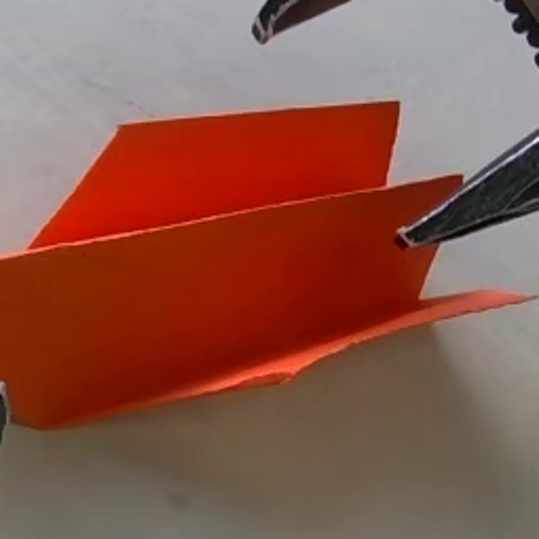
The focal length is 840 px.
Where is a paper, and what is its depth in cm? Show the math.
Location: (222, 254)
Edge pixels: (128, 124), (184, 398)
Size in pixels = sqrt((184 - 128)^2 + (398 - 124)^2) = 280 px
Actual size: about 5.8 cm
Distance from the camera = focal length * actual size / size in pixels = 840 * 5.8 / 280 = 17.4 cm
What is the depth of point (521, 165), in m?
0.16
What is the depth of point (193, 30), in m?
0.25
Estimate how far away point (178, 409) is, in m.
0.18
